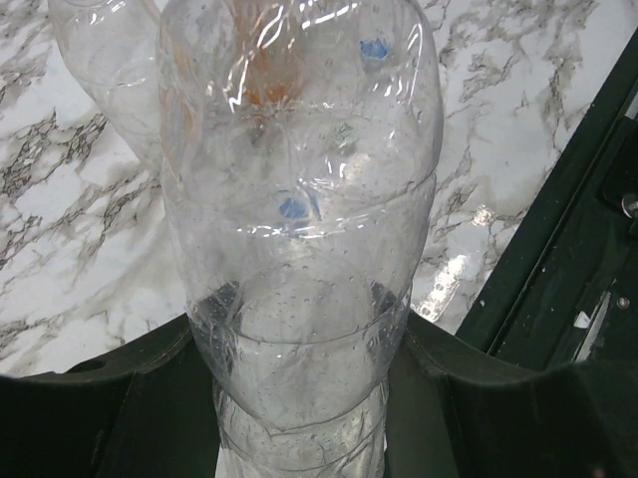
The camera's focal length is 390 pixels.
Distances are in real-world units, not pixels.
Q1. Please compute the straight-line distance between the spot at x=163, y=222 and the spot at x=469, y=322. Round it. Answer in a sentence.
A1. They're about 28 centimeters apart.

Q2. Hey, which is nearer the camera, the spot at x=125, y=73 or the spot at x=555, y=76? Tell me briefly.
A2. Closer: the spot at x=125, y=73

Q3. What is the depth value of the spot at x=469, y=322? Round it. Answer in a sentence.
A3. The camera is 34 centimeters from the spot at x=469, y=322.

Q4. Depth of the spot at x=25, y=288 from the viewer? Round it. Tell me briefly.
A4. Estimated at 32 centimeters.

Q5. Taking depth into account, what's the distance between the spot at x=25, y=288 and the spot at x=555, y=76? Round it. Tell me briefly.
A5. Around 56 centimeters, point to point.

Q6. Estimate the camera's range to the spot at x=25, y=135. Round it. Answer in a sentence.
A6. It's roughly 36 centimeters from the lens.

